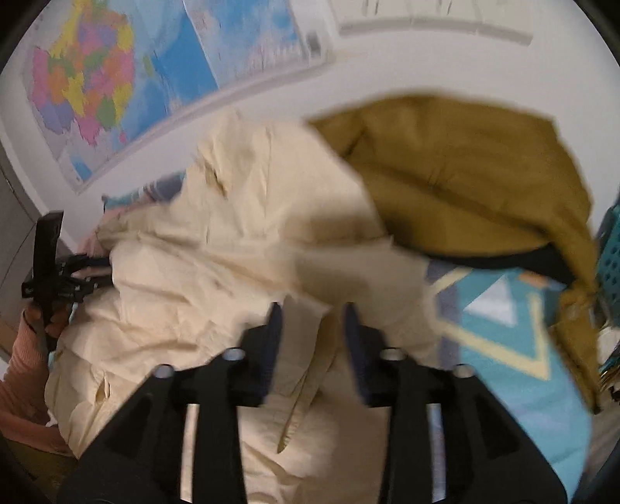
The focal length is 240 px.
[request] Looking at this photo, what's the depth of the point at x=488, y=326 (inches)?
[reply] 5.0 inches
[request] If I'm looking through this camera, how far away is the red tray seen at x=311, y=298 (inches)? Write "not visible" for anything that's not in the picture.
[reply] not visible
[request] Find a mustard jacket and give the pixel. Write "not visible" for anything that's not in the picture.
[reply] x=465, y=186
